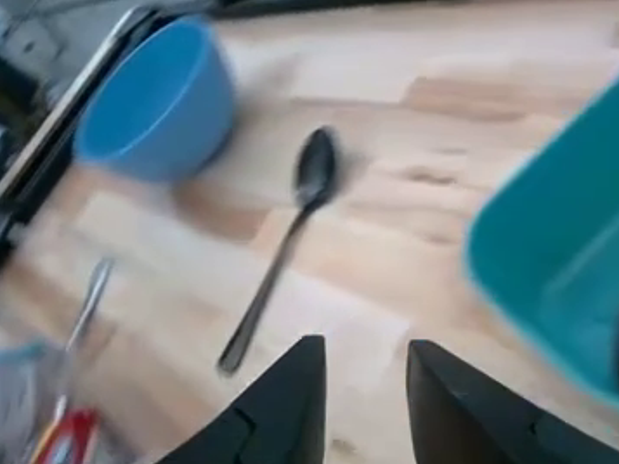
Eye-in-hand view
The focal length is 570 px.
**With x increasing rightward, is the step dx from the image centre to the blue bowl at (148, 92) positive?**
no

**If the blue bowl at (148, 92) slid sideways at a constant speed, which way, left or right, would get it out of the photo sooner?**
left

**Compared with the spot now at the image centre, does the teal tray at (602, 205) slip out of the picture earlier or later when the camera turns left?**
earlier

